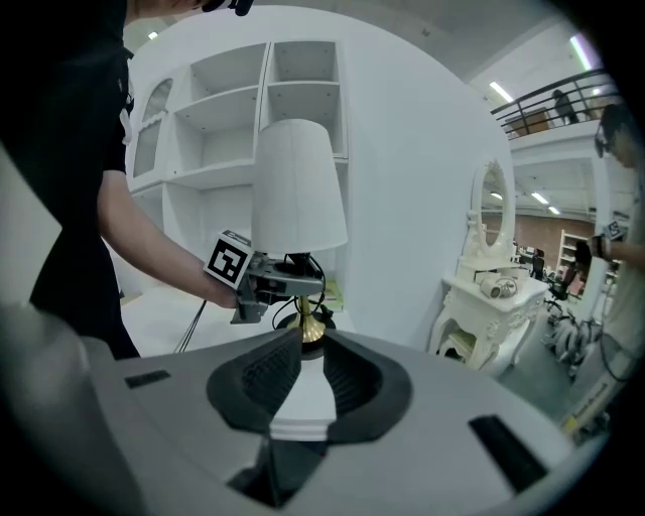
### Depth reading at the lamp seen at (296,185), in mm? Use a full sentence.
Seen from the camera, the lamp seen at (296,185) lies at a depth of 182 mm.

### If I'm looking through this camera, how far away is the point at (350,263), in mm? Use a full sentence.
From the look of it, the point at (350,263) is 506 mm from the camera.

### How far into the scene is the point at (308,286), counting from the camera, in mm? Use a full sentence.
From the lens, the point at (308,286) is about 239 mm away.

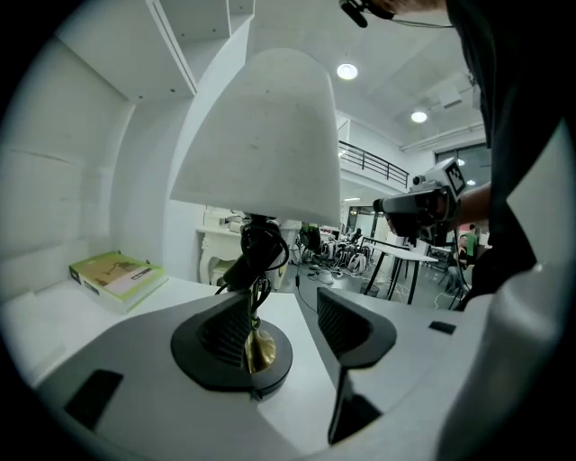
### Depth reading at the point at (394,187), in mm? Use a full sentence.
Seen from the camera, the point at (394,187) lies at a depth of 4484 mm.

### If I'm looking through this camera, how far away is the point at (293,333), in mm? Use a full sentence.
From the look of it, the point at (293,333) is 221 mm from the camera.

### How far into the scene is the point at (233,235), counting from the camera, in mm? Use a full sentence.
From the lens, the point at (233,235) is about 1014 mm away.

